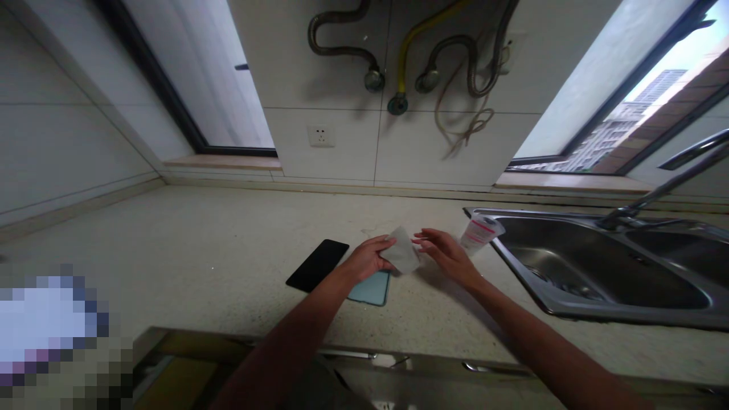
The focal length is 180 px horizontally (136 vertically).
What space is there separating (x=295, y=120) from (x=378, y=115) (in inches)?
10.24

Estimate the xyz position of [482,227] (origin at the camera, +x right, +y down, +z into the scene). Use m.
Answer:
(0.261, 0.062, 0.381)

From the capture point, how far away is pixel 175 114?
74.0cm

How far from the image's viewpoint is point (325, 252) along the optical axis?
0.433 metres

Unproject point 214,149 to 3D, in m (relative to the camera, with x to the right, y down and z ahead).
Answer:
(-0.728, -0.372, 0.881)

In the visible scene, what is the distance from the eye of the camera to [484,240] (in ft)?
1.270

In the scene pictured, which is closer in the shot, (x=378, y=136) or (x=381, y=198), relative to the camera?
(x=378, y=136)

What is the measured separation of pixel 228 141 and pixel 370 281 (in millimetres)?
1154

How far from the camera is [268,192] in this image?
779 millimetres

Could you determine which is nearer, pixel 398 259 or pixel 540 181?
pixel 398 259

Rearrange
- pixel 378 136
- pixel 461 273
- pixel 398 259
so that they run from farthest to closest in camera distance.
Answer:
1. pixel 378 136
2. pixel 398 259
3. pixel 461 273

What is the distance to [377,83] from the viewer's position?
0.442 meters

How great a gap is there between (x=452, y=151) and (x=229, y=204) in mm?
846

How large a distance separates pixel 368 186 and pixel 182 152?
2.821 ft

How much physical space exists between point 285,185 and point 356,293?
24.57 inches

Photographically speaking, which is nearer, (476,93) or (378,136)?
(476,93)

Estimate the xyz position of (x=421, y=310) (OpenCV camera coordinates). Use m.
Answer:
(0.108, 0.251, 0.321)

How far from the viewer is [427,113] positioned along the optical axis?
0.517 metres

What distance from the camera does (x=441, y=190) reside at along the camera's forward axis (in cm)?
69.1

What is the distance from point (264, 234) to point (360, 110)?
0.556 m

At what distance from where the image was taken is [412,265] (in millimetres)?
349

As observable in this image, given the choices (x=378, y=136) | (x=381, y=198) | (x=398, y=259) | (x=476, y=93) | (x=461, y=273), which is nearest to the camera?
(x=461, y=273)

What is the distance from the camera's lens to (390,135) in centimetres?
57.6
